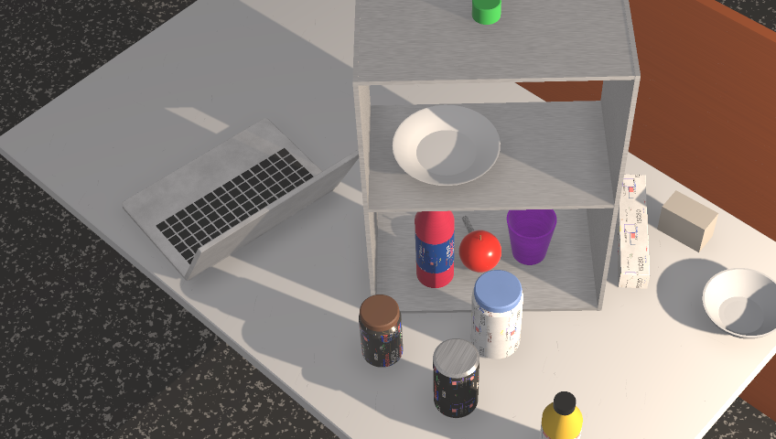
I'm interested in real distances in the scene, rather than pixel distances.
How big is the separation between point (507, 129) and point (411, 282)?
309 millimetres

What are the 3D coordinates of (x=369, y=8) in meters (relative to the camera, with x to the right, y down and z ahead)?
(-0.025, -0.277, 1.669)

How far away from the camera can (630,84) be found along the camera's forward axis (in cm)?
161.0

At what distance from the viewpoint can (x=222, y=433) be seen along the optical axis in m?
2.689

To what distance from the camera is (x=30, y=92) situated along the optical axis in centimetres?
333.4

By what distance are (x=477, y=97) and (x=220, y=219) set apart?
517 mm

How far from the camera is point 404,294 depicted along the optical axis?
2.007 m

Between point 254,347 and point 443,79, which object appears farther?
point 254,347

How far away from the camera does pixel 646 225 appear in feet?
6.673

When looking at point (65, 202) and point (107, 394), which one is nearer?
point (65, 202)

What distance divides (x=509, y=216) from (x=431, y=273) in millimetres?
151

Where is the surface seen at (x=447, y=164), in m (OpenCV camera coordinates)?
(0.086, -0.080, 1.829)

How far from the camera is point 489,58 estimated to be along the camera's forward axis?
1.604m

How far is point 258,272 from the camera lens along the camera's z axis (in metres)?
2.053

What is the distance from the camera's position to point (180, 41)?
2.391 metres

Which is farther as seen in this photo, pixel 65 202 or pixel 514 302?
pixel 65 202

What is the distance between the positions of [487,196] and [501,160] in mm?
70
